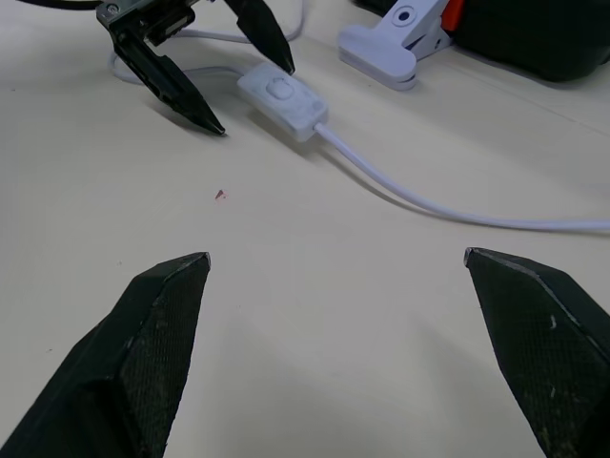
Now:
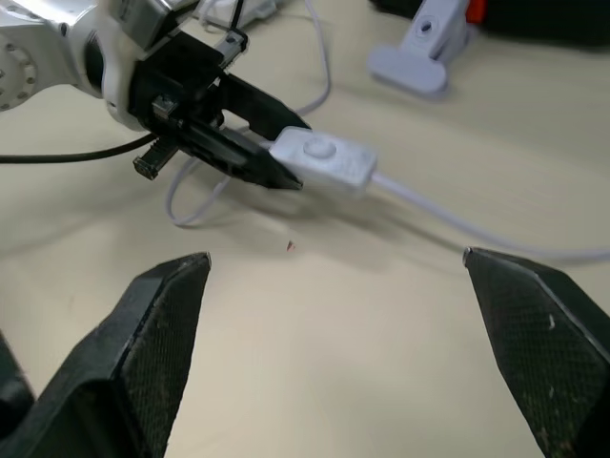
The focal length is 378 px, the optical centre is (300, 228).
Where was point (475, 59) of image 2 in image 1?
[442, 64]
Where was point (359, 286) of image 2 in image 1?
[293, 248]
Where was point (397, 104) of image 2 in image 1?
[362, 84]
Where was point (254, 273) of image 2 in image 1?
[169, 215]
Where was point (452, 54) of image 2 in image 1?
[422, 54]
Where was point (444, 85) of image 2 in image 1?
[413, 76]
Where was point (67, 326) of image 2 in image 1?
out of view
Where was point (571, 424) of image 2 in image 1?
on the gripper
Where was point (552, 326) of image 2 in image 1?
on the gripper
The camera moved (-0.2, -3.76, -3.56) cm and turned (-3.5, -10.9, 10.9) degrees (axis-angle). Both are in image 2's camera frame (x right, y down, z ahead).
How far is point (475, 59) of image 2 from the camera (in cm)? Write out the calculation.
Match in image 1: (442, 64)
Lens distortion: small
With the camera's turn undone = (442, 64) rotated by (3.5, 10.9, -10.9) degrees = (496, -15)
Shift in y = -15 − 59 = -74 px
Pixels from centre = -15 − 228 = -243 px
Depth = (focal length × move down − pixels from centre × move ahead) ÷ shift = (378 × (-3.76) − (-243) × (-3.56)) ÷ (-74) = (-1421.28 − 865.08) ÷ (-74) = -2286.36 ÷ (-74) = 30.9 cm
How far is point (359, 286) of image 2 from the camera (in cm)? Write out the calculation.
Match in image 1: (293, 248)
Lens distortion: small
With the camera's turn undone = (293, 248) rotated by (3.5, 10.9, -10.9) degrees = (367, 219)
Shift in y = 219 − 286 = -67 px
Pixels from centre = 219 − 228 = -9 px
Depth = (focal length × move down − pixels from centre × move ahead) ÷ shift = (378 × (-3.76) − (-9) × (-3.56)) ÷ (-67) = (-1421.28 − 32.04) ÷ (-67) = -1453.32 ÷ (-67) = 21.7 cm
